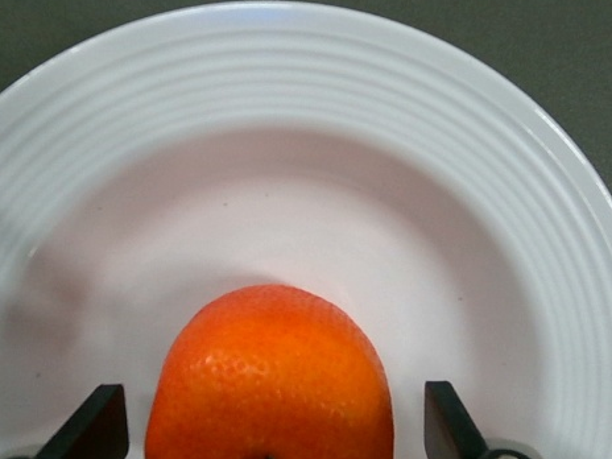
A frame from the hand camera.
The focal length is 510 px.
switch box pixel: no switch box in this image
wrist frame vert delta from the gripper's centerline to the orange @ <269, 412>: up by 2.1 centimeters
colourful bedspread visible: no
